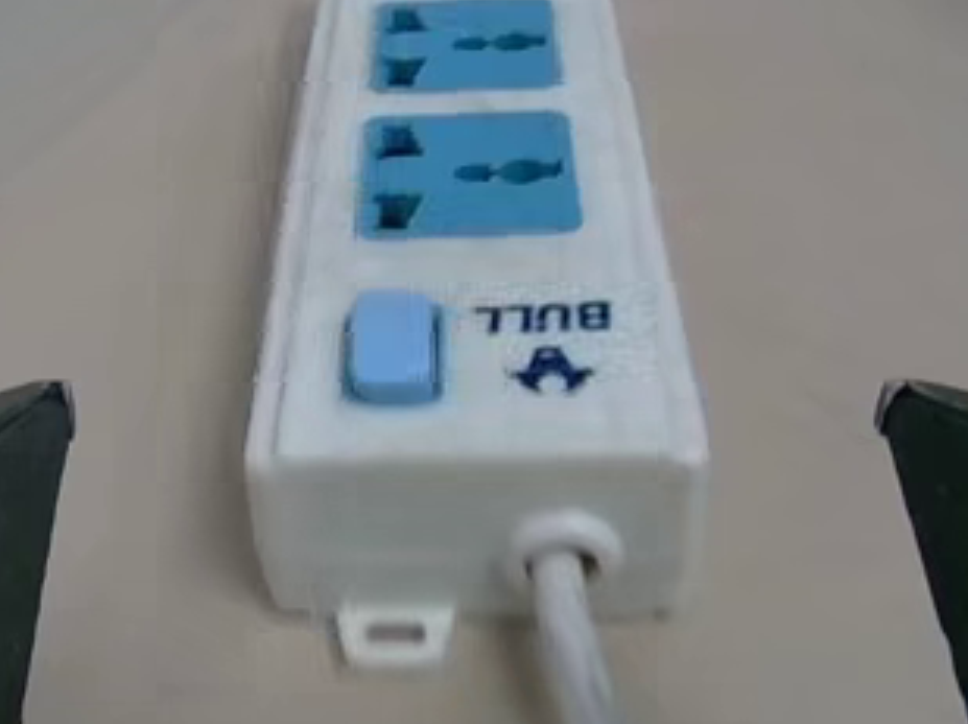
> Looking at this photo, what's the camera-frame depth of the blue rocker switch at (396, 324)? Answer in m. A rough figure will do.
0.16
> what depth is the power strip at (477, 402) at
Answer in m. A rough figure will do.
0.16
